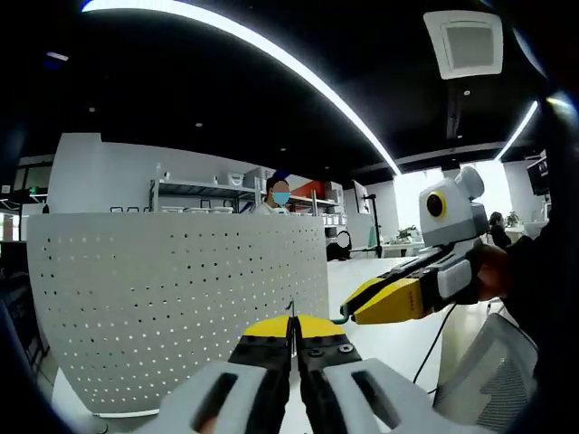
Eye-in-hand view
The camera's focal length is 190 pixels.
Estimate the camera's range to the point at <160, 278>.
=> 23.9 cm.
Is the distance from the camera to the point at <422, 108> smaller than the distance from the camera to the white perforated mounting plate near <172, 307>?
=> No.
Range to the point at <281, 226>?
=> 44.3 cm.
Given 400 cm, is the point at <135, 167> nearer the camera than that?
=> Yes.
